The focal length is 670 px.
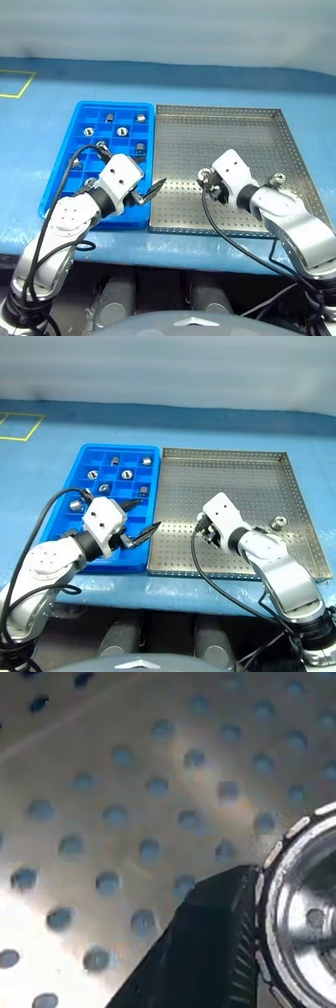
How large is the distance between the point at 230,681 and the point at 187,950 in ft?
0.567

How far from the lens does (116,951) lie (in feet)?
0.620

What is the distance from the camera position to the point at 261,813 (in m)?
0.210

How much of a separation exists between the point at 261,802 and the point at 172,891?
42mm

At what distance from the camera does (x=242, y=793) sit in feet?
0.702

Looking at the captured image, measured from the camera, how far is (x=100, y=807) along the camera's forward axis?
209mm

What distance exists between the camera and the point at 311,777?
0.715 feet

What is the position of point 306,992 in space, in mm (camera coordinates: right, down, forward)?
(19, 21, 92)

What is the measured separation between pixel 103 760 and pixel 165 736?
22mm

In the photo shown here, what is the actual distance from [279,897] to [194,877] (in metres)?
0.105

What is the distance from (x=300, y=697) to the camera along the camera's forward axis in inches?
9.15

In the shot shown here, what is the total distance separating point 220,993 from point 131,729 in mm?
162

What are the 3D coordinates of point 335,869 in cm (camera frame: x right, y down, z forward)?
(2.4, 0.4, 9.5)

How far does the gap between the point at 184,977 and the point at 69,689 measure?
0.520ft

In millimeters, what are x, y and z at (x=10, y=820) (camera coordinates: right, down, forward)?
(-45, -6, 206)

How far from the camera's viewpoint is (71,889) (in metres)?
0.197

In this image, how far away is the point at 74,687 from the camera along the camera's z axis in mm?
217

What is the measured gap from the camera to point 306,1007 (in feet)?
0.299
